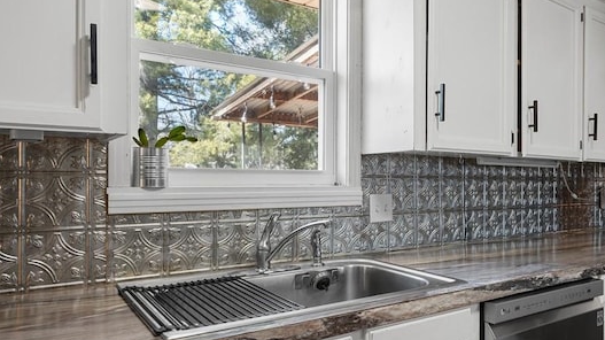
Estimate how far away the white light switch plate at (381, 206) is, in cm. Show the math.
Endpoints: (381, 193), (381, 222)
Actual size ≈ 12.8 cm
Apparent size = 222 - 193 = 29 px
Focal length ≈ 460 px
Depth = focal length * actual size / apparent size = 460 * 12.8 / 29 = 203.0 cm
